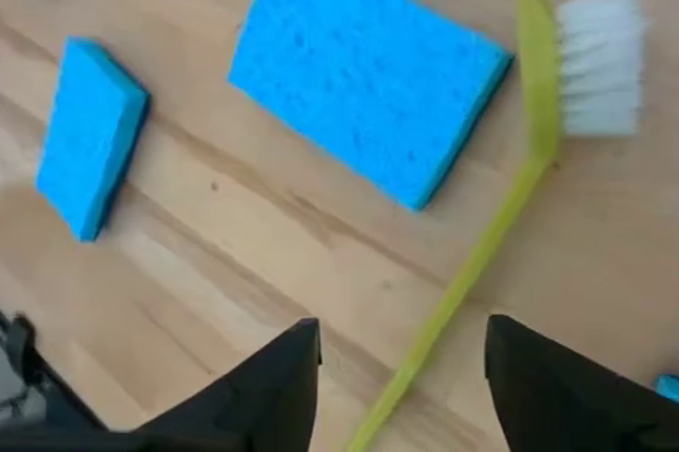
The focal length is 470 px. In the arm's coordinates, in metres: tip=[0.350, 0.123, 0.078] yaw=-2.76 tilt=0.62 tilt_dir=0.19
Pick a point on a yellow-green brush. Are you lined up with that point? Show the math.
Yellow-green brush: pixel (483, 266)
Where the gripper would land, going straight down: (507, 259)
Gap right in the image: about -0.008 m
Gap up in the image: about -0.003 m
Image right, in the arm's axes = (cos(yaw), sin(yaw)) = (cos(-2.76), sin(-2.76)) = (-0.928, -0.372)
Image up, in the arm's axes = (-sin(yaw), cos(yaw)) = (0.372, -0.928)
Move = gap right * image right + gap up * image up = -0.008 * (-0.928, -0.372) + (-0.003) * (0.372, -0.928) = (0.006, 0.006) m
Target = tip + move = (0.350, 0.123) + (0.006, 0.006) = (0.356, 0.129) m
Length of the move = sqrt(0.006^2 + 0.006^2) = 0.008 m
Lined up (within 0.02 m)? 0.008 < 0.02, so yes
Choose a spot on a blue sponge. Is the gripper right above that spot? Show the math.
Blue sponge: pixel (375, 91)
Where the gripper would land, going straight down: (507, 259)
Gap right in the image: about -0.049 m
Gap up in the image: about 0.060 m
Image right, in the arm's axes = (cos(yaw), sin(yaw)) = (cos(-2.76), sin(-2.76)) = (-0.928, -0.372)
Image up, in the arm's axes = (-sin(yaw), cos(yaw)) = (0.372, -0.928)
Move = gap right * image right + gap up * image up = -0.049 * (-0.928, -0.372) + 0.060 * (0.372, -0.928) = (0.068, -0.037) m
Target = tip + move = (0.350, 0.123) + (0.068, -0.037) = (0.418, 0.086) m
Length of the move = sqrt(0.068^2 + (-0.037)^2) = 0.077 m
Lined up (within 0.02 m)? 0.077 >= 0.02, so no
